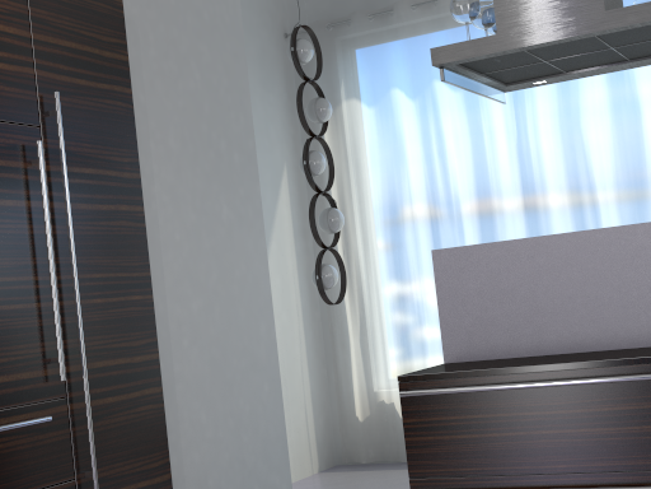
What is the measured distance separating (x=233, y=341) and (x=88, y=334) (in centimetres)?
114

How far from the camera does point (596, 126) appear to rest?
7.07 m

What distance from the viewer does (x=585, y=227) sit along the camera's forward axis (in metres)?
7.11

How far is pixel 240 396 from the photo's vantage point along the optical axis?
17.4 feet

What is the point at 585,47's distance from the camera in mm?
4518

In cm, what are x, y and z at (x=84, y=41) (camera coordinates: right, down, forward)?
(-95, -80, 448)

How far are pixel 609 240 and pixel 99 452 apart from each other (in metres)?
2.06

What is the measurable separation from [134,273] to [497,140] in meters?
3.49

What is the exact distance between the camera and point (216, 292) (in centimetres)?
524

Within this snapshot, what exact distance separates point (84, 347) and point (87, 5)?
1.37 m

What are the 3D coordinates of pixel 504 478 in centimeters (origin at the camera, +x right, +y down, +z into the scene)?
(61, 79, 381)

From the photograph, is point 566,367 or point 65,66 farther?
point 65,66

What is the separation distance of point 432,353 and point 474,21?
3310 mm

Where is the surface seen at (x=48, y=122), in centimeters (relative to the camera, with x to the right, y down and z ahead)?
(-103, -45, 423)

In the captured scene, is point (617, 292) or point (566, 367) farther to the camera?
point (617, 292)

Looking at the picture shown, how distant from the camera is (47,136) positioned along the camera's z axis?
421cm

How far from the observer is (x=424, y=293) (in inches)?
300

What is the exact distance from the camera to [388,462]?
25.6 ft

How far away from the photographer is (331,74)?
7903 mm

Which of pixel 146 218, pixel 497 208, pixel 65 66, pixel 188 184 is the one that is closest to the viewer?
pixel 65 66

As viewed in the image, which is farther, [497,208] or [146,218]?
[497,208]

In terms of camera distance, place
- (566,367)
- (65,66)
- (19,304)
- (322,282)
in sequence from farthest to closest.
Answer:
(322,282), (65,66), (19,304), (566,367)

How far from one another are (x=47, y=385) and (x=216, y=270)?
136cm
